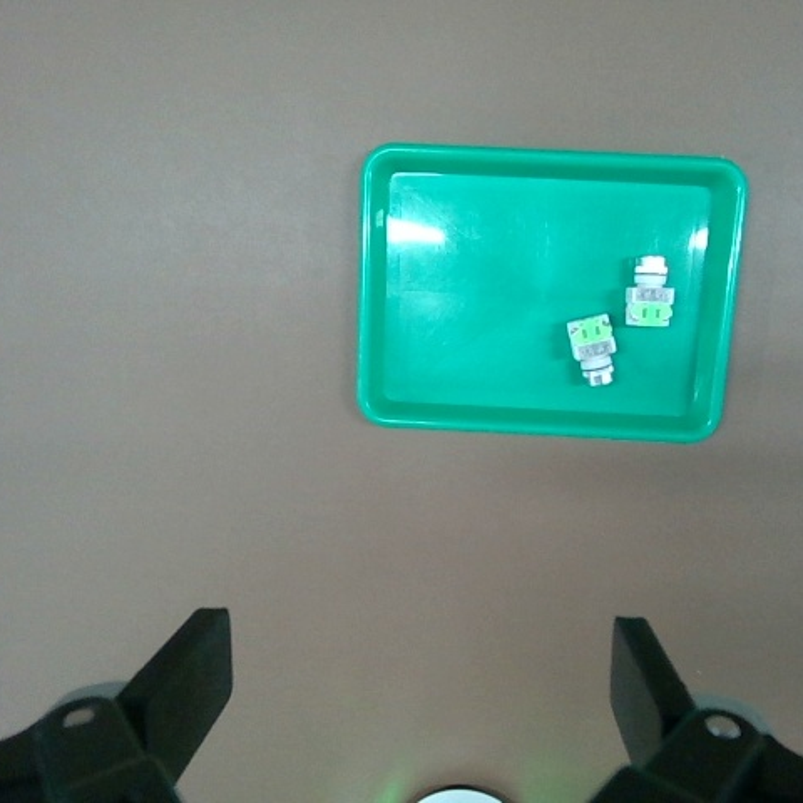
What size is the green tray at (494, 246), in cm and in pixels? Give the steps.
Real span ≈ 33.4 cm
Edges: (362, 285), (733, 301)
Span in pixels = √((733 − 362)² + (301 − 285)²) = 371 px
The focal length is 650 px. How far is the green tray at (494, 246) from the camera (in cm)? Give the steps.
Depth = focal length × real span ÷ span in pixels = 650 × 33.4 ÷ 371 = 58.5 cm
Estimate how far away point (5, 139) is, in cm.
59.2
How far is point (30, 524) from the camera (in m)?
0.664
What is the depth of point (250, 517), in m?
0.656
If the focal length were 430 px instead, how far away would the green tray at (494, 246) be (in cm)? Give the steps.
Depth = focal length × real span ÷ span in pixels = 430 × 33.4 ÷ 371 = 38.7 cm
